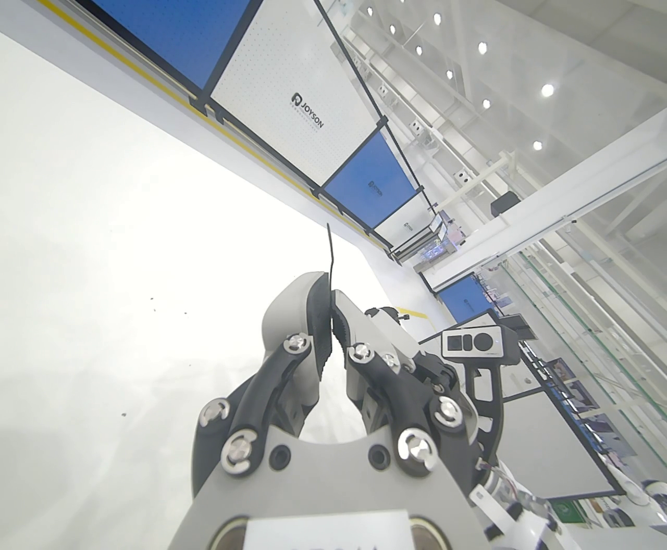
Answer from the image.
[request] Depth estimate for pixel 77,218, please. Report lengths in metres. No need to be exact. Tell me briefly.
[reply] From the viewpoint of this photo, pixel 77,218 is 0.19 meters away.
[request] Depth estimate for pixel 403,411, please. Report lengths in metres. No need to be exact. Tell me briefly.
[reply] From the viewpoint of this photo, pixel 403,411 is 0.07 meters away.
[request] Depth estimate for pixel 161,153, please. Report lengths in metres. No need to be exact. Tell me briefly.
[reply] From the viewpoint of this photo, pixel 161,153 is 0.31 meters away.
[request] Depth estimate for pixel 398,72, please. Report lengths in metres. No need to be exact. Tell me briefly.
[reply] From the viewpoint of this photo, pixel 398,72 is 4.54 meters away.
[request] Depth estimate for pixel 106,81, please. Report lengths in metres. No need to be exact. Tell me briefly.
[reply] From the viewpoint of this photo, pixel 106,81 is 1.18 meters away.
